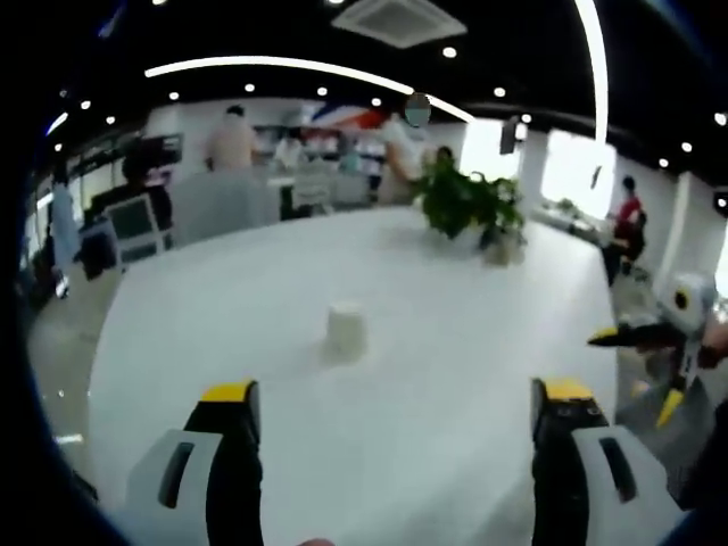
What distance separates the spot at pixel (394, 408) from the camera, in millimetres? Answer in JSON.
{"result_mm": 270}
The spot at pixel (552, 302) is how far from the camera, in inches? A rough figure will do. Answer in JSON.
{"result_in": 21}
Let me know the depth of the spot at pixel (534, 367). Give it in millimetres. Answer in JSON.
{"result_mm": 335}
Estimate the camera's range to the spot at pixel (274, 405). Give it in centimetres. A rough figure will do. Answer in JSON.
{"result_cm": 25}
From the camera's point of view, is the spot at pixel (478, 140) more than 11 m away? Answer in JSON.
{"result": false}
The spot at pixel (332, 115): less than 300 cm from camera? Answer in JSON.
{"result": false}
